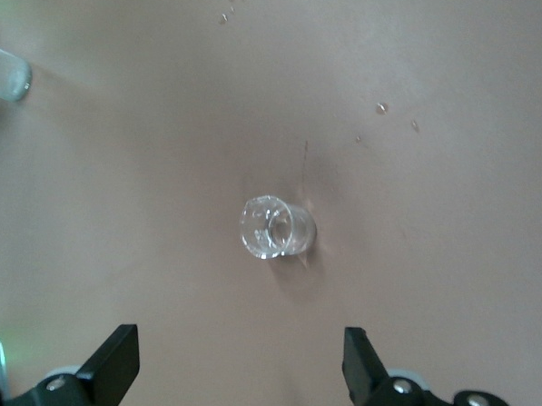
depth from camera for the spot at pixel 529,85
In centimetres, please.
Its depth is about 26.2 cm.

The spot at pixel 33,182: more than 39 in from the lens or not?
No.

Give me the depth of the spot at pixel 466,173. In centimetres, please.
Roughly 27.4 cm from the viewpoint.

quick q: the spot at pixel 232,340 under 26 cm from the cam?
No.

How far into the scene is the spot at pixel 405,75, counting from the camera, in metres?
0.303 m or so.

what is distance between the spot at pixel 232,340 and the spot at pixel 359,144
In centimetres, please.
22.3 cm or so.

